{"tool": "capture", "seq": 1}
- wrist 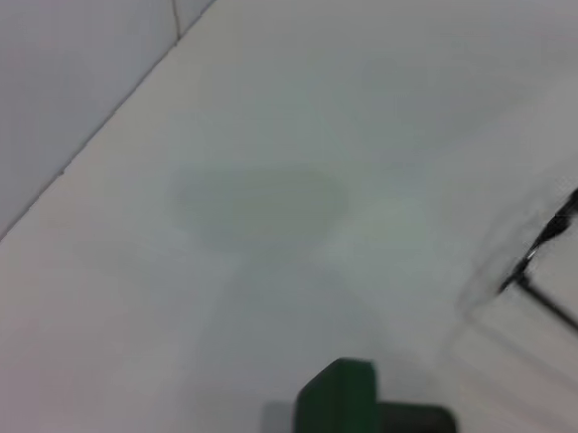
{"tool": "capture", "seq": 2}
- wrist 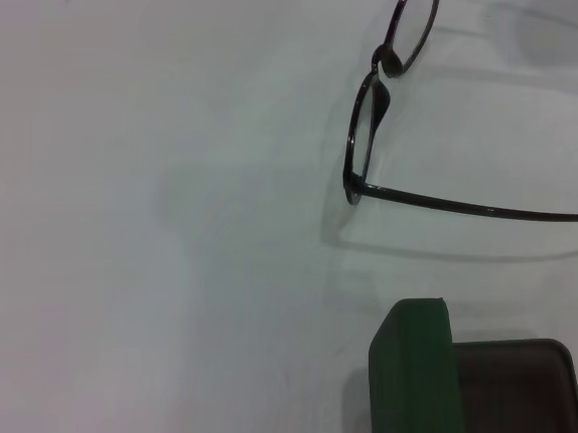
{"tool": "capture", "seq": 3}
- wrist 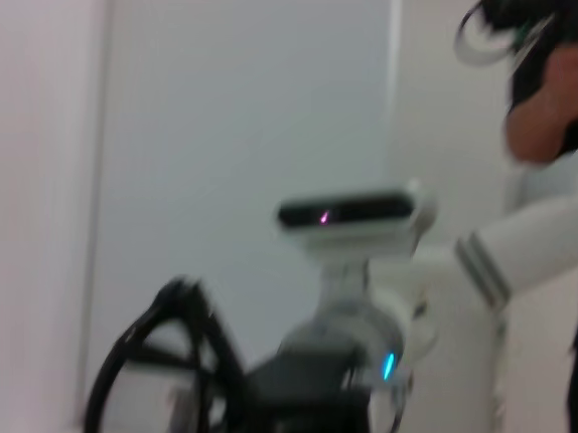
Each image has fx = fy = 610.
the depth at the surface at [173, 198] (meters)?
0.802
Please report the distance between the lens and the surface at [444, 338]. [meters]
1.694
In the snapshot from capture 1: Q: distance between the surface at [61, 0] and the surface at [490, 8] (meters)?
0.326
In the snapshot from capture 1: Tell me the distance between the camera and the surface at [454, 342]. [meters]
0.334
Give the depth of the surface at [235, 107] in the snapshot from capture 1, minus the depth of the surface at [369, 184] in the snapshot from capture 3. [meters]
-0.347
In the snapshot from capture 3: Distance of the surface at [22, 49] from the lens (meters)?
0.647
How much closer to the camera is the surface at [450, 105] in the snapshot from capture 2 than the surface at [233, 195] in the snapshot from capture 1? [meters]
0.053
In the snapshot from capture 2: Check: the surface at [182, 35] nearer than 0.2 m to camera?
No
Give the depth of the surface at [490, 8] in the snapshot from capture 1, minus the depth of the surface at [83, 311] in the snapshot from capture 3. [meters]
-0.329
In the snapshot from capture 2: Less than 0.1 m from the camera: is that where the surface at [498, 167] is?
No
